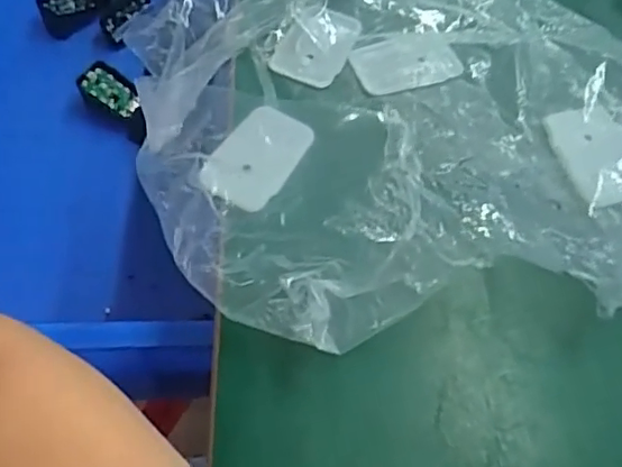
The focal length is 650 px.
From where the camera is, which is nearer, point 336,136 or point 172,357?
point 336,136

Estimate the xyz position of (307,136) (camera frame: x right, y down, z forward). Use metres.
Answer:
(-0.002, -0.057, 0.380)

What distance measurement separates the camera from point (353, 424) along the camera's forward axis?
0.31 metres

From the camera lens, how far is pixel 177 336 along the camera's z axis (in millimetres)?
438

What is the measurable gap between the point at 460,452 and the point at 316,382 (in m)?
0.07

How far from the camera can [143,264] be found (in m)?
0.60

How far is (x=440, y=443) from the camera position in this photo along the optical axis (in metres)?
0.30

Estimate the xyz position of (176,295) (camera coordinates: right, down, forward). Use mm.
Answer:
(-125, 58, 603)

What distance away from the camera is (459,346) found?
32.5cm

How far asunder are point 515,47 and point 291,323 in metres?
0.23

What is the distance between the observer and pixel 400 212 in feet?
0.94

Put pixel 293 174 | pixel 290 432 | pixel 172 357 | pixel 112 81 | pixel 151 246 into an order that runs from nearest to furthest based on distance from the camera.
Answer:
pixel 290 432
pixel 293 174
pixel 172 357
pixel 151 246
pixel 112 81

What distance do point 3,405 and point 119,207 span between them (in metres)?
0.42

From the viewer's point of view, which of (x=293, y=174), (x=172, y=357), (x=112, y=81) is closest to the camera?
(x=293, y=174)

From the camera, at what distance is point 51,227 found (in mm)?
647

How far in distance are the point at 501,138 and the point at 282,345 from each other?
18.1 centimetres

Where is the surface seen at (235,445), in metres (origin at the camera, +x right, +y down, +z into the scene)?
(-0.035, 0.099, 0.304)

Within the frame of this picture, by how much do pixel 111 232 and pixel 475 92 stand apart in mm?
391

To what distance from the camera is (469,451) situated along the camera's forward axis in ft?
0.99

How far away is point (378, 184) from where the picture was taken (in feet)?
0.94

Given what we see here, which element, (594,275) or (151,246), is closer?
(594,275)

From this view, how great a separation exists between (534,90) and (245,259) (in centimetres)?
21.9
